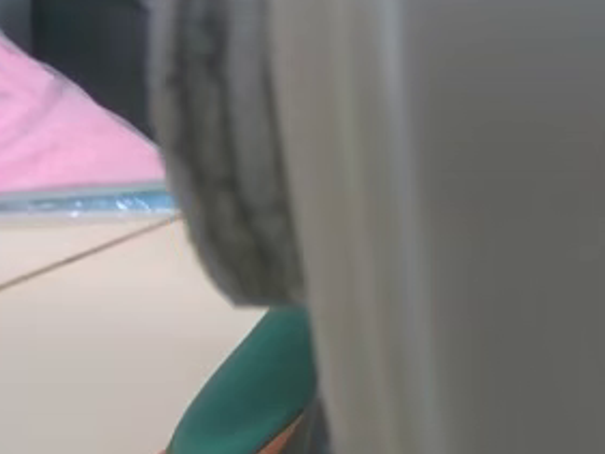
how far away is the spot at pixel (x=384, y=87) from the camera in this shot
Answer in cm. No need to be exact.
Maybe 5 cm.
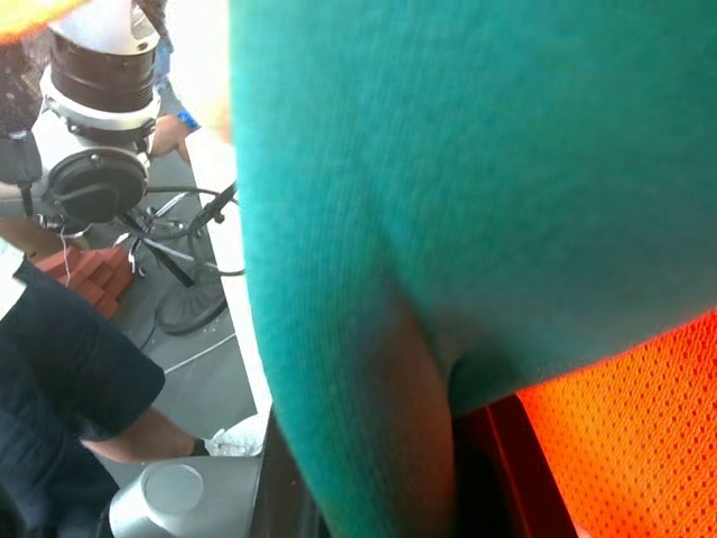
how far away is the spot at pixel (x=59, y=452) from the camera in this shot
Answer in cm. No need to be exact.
Maybe 56 cm.
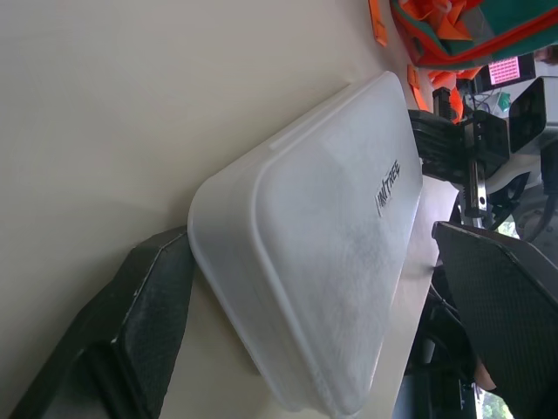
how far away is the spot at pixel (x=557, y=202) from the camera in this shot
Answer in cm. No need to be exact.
Maybe 23 cm.
